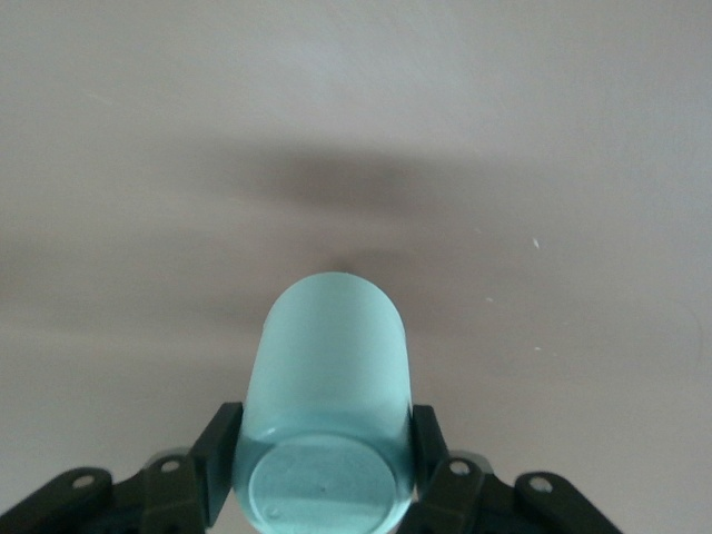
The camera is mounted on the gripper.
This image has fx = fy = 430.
Input: Are the camera and the point at (362, 223) separated by more than 56 cm? True or false?
Output: False.
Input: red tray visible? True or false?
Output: False.
